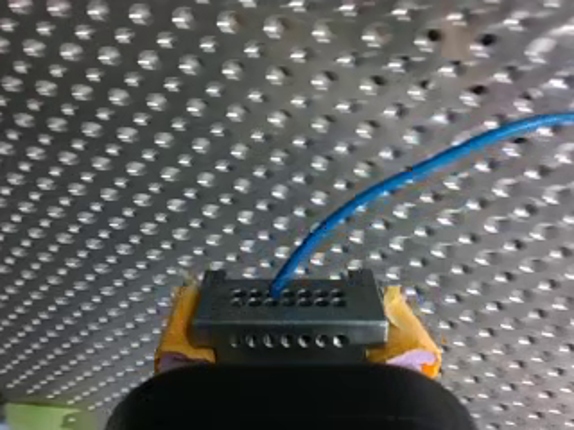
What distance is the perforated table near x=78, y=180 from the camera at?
approximately 30.1 cm
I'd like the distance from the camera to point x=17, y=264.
approximately 36.2 cm
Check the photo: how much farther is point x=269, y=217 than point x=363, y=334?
approximately 16.9 cm
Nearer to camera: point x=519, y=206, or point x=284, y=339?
point x=284, y=339
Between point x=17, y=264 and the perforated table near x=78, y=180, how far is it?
approximately 10.3 cm
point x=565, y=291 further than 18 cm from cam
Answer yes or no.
yes
